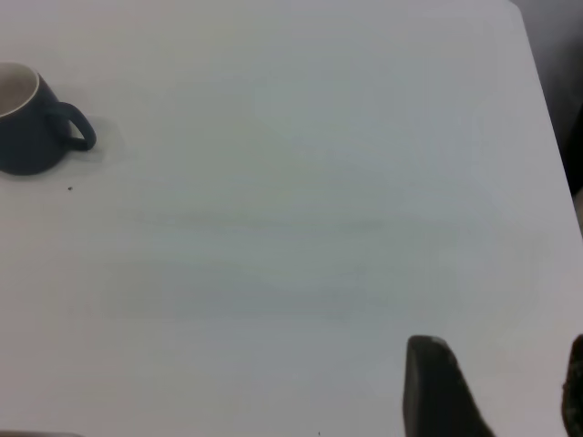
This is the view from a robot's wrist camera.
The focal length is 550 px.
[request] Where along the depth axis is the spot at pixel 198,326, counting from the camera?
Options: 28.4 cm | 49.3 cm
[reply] 49.3 cm
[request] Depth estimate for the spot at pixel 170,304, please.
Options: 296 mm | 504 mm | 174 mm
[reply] 504 mm
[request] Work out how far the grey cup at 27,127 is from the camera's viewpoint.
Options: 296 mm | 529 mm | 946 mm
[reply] 529 mm
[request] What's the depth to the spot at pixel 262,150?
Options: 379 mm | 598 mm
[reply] 598 mm
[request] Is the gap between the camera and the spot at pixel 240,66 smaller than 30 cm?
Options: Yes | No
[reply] No
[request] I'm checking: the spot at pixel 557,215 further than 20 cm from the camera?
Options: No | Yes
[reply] Yes
